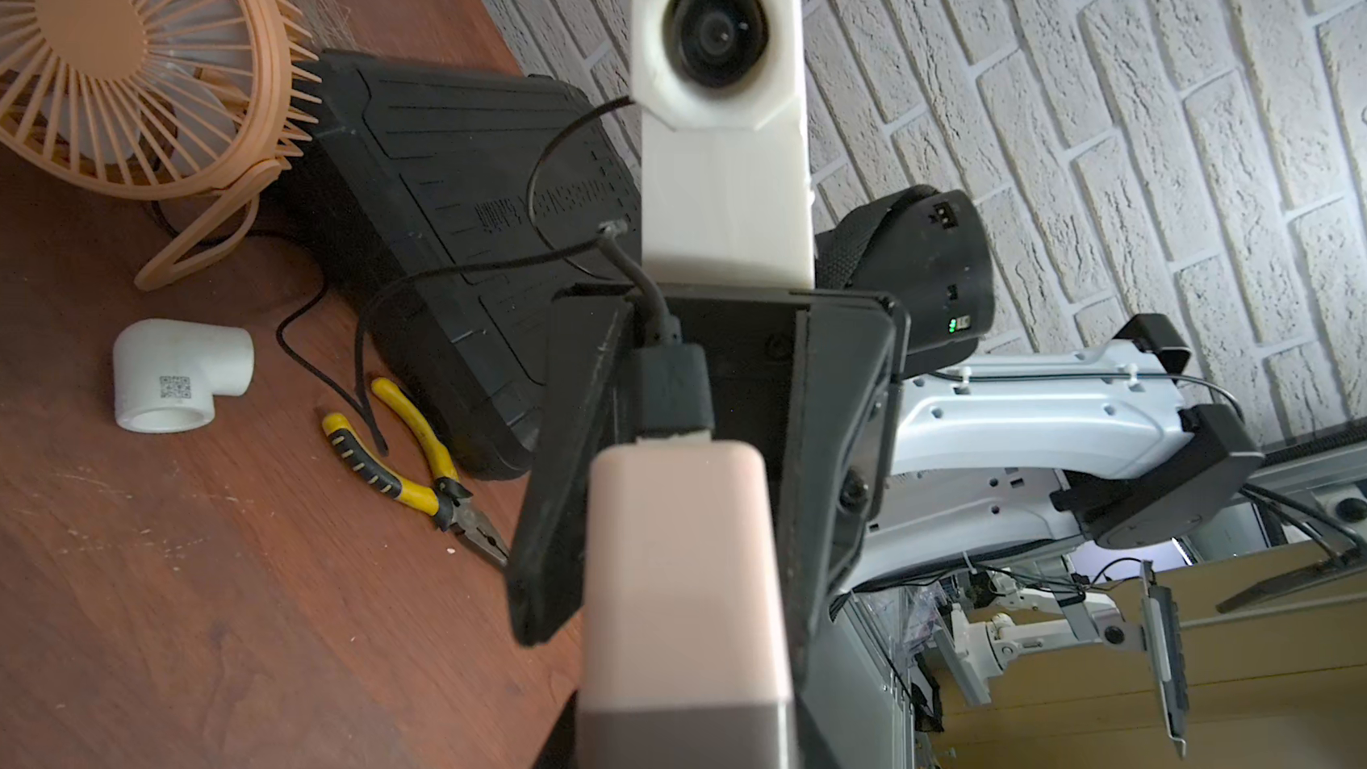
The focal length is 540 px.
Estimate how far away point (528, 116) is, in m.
0.474
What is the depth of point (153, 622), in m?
0.235
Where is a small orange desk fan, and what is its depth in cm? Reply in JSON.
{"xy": [105, 44], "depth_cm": 22.5}
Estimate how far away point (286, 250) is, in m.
0.335
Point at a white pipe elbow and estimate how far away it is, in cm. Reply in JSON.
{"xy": [181, 371], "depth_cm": 24.7}
